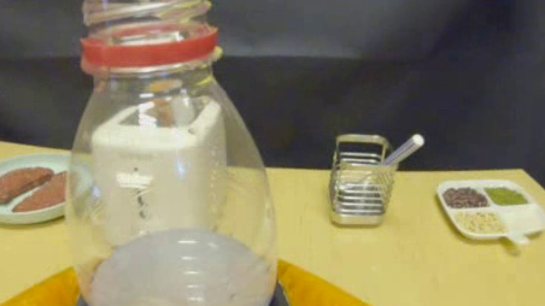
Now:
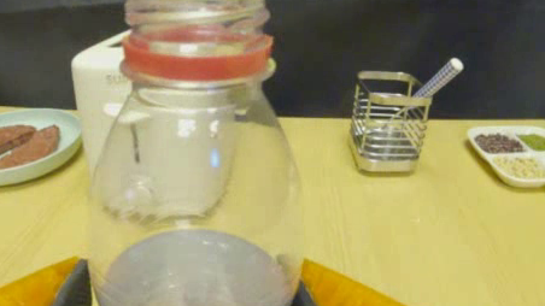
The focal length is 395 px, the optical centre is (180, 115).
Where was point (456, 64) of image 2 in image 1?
[418, 138]
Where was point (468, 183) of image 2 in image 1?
[428, 236]
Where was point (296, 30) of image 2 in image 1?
[287, 89]
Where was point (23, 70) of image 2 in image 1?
[42, 112]
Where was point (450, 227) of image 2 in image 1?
[403, 275]
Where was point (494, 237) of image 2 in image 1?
[442, 286]
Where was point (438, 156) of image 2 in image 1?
[404, 209]
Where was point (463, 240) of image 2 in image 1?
[412, 288]
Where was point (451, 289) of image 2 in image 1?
out of view
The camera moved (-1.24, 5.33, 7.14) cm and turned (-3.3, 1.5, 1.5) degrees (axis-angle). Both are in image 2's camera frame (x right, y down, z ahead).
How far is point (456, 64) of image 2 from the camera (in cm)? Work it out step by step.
Match in image 1: (418, 138)
Lens distortion: too large to triangulate
Depth by eye ≈ 29.4 cm
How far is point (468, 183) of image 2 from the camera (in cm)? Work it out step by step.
Match in image 1: (428, 236)
Lens distortion: too large to triangulate
Depth by eye ≈ 33.3 cm
